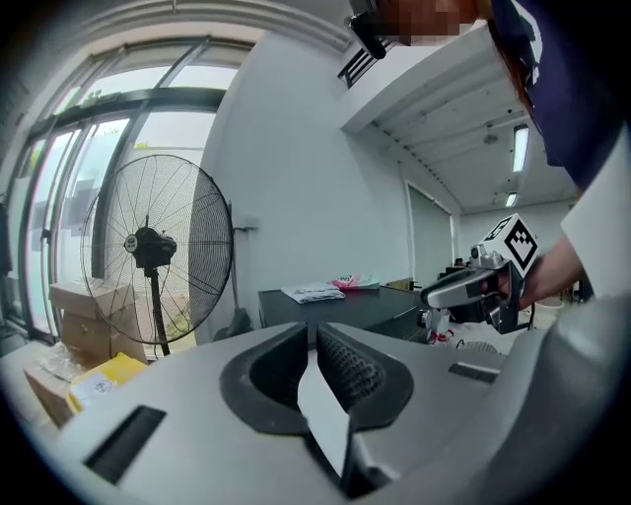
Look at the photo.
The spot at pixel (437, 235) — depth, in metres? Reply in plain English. Along the camera's viewing axis, the spot at pixel (437, 235) is 3.00 metres out.
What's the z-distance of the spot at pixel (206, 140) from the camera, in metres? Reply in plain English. Relative to the camera, the spot at pixel (206, 140) sits at a depth of 0.77 metres.
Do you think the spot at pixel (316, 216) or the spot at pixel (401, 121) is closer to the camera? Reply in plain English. Comparing how far the spot at pixel (316, 216) and the spot at pixel (401, 121) are from the camera, the nearer is the spot at pixel (316, 216).
